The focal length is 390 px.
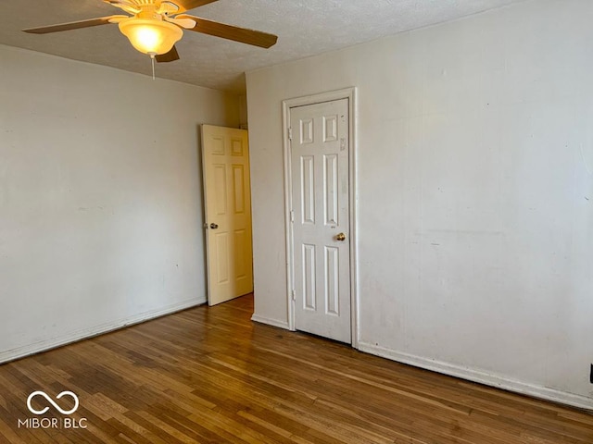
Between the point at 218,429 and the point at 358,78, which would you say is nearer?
the point at 218,429

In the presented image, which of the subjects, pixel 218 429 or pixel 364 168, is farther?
pixel 364 168

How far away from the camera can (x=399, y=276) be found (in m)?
2.98

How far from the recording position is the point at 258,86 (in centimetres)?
372

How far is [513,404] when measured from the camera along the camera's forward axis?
2.40 m

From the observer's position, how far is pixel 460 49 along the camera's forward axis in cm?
259

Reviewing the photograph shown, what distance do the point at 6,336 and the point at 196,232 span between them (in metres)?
1.97

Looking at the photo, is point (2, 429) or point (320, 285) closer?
point (2, 429)

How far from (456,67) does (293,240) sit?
6.31 feet

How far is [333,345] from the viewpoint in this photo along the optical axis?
3338 mm

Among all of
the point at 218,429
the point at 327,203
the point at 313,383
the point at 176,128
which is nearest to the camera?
the point at 218,429

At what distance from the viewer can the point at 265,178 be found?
12.3 ft

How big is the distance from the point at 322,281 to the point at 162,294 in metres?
1.83

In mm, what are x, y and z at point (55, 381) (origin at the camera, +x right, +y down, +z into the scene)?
(-1717, 1137, 2764)

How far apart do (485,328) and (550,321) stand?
390mm

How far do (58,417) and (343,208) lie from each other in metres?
2.41

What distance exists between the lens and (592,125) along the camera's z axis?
2.21m

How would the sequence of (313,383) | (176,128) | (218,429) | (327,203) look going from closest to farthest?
1. (218,429)
2. (313,383)
3. (327,203)
4. (176,128)

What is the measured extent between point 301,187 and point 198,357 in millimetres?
1674

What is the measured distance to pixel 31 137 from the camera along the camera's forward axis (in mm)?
3160

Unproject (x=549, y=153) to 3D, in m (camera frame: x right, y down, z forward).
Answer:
(1.52, -0.42, 2.34)

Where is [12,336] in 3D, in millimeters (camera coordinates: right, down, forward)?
(-2277, 918, 3115)

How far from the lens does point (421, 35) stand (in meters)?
2.73
